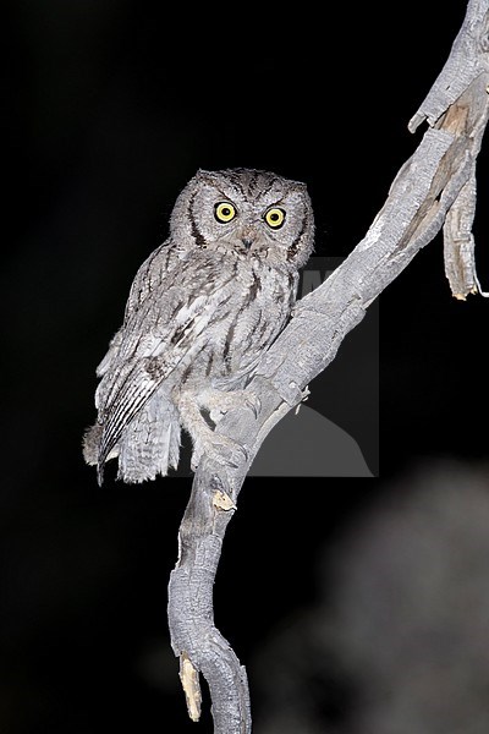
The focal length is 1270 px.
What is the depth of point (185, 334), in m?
0.75
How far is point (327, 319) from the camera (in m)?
0.70
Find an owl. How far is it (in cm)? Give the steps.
Pixel: (201, 321)
Edge pixels: (122, 477), (274, 174)
Apparent size = √((274 - 122)² + (477 - 174)²) = 339 px
Real size ≈ 20.5 cm
Distance from the camera = focal length · real size / apparent size = 1270 · 20.5 / 339 = 76.8 cm
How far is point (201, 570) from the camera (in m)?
0.66
